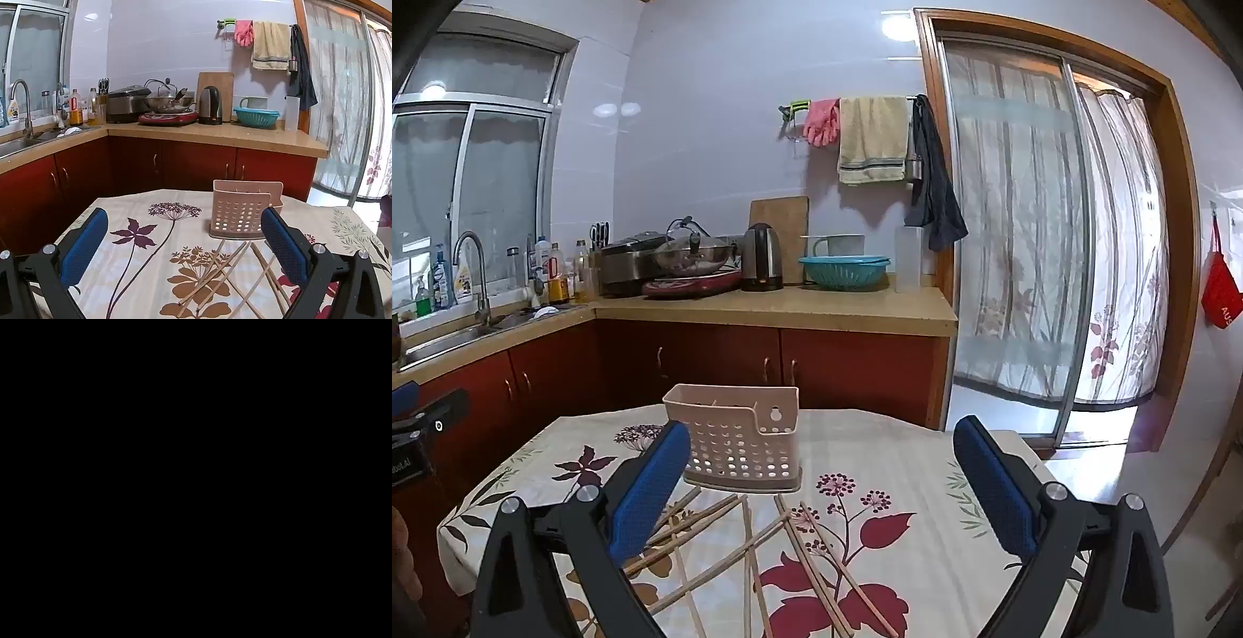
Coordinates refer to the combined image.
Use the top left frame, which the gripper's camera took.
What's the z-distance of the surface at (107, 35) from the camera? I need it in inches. 53.9 inches
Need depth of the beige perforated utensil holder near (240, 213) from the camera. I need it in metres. 0.426 metres
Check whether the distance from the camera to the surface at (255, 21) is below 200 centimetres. Yes
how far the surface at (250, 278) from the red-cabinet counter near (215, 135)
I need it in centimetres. 59.0 centimetres
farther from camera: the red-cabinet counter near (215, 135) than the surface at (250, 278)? Yes
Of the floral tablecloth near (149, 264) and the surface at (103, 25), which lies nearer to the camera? The floral tablecloth near (149, 264)
